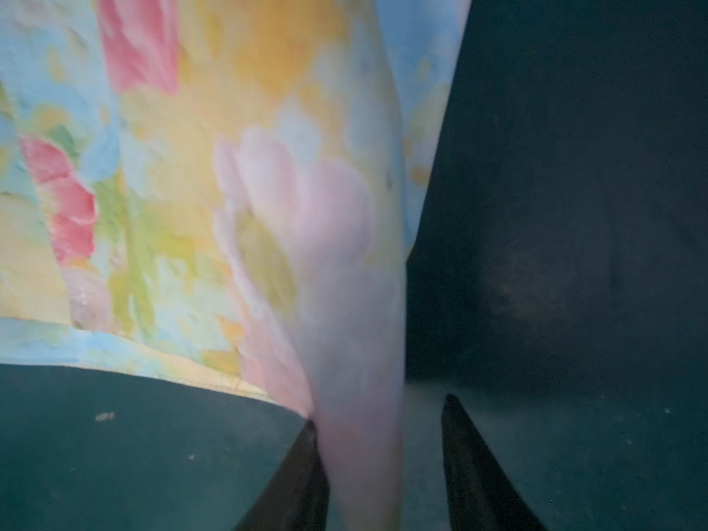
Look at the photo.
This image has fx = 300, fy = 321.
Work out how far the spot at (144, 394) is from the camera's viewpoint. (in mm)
Roughly 137 millimetres
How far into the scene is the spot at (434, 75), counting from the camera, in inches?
Roughly 3.0 inches
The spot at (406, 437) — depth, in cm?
Roughly 11.6 centimetres
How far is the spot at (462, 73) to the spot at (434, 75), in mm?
Roughly 9 millimetres
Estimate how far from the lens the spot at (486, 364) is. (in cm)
Roughly 10.0 centimetres
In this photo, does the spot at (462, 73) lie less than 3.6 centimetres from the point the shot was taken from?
No
